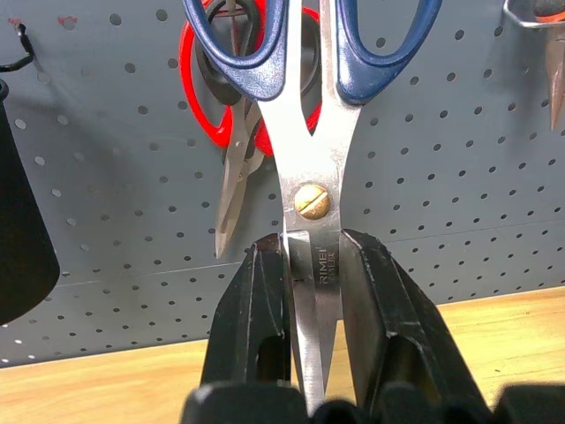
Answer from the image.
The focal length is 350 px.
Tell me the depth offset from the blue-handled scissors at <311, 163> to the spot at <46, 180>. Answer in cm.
12.7cm

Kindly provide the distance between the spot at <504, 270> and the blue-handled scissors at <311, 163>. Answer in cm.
30.8cm

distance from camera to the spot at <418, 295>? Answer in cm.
7.4cm

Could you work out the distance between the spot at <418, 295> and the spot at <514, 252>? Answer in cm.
29.7cm

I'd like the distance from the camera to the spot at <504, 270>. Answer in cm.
32.2cm

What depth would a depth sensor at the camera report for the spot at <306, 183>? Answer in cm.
9.9cm

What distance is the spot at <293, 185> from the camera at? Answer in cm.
9.9cm

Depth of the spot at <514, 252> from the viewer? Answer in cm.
30.9cm

